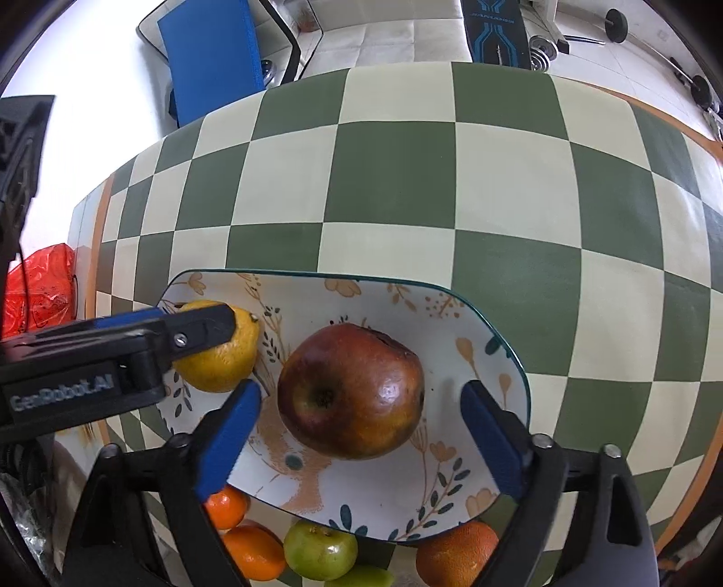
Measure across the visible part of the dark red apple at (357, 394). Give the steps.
True span ≈ 6.0 cm
Edge pixels: (281, 371), (421, 414)
Span in the image = √((421 − 281)² + (414 − 371)²) = 146 px
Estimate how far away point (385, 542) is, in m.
0.156
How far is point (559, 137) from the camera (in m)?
0.121
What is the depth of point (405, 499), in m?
0.140
